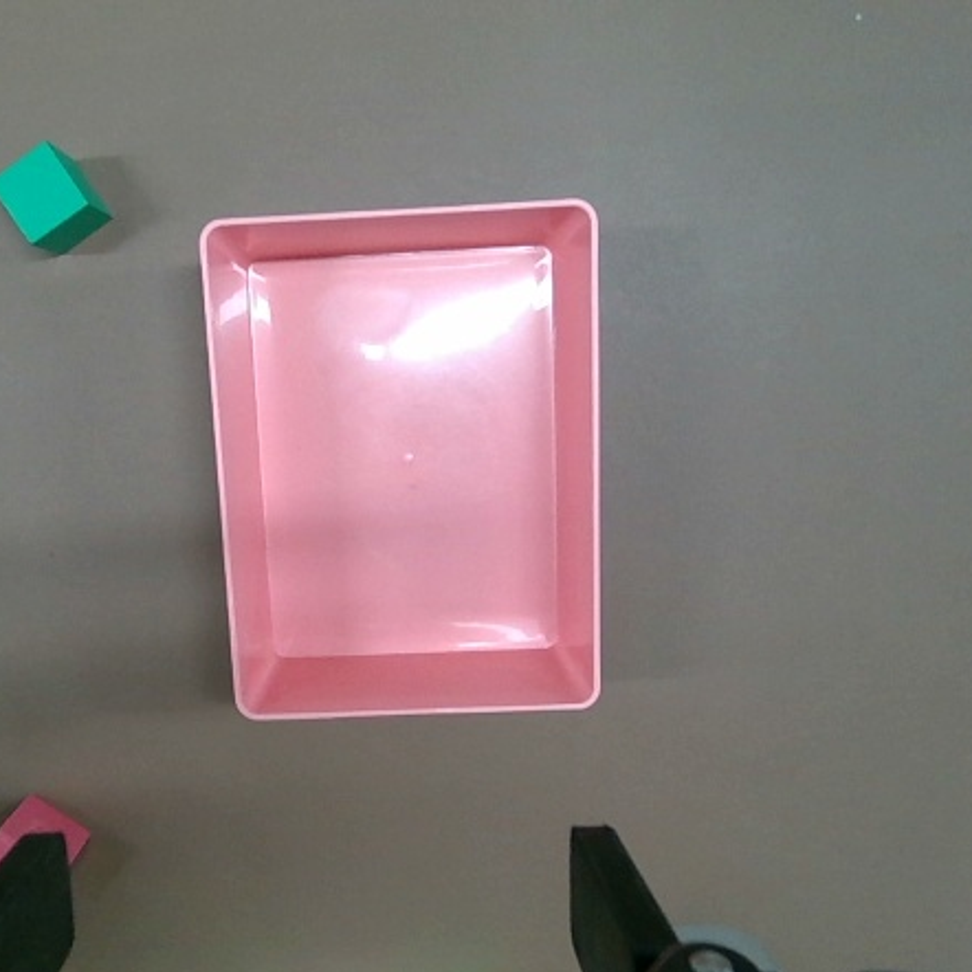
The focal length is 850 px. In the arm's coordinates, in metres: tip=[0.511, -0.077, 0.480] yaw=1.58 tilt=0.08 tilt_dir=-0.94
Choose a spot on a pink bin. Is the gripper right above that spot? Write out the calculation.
Pink bin: at (418, 216)
Spot straight below the gripper: (395, 508)
Offset right in the picture: about 0.020 m
Offset up in the picture: about 0.192 m
Picture right, in the arm's axes = (cos(yaw), sin(yaw)) = (cos(1.58), sin(1.58)) = (-0.009, 1.000)
Picture up, in the arm's axes = (-sin(yaw), cos(yaw)) = (-1.000, -0.009)
Move = offset right * picture right + offset up * picture up = 0.020 * (-0.009, 1.000) + 0.192 * (-1.000, -0.009) = (-0.192, 0.018) m
New position = tip + move = (0.511, -0.077) + (-0.192, 0.018) = (0.319, -0.059) m
Distance to move = sqrt((-0.192)^2 + 0.018^2) = 0.193 m
Lined up (within 0.02 m)? 0.193 >= 0.02, so no
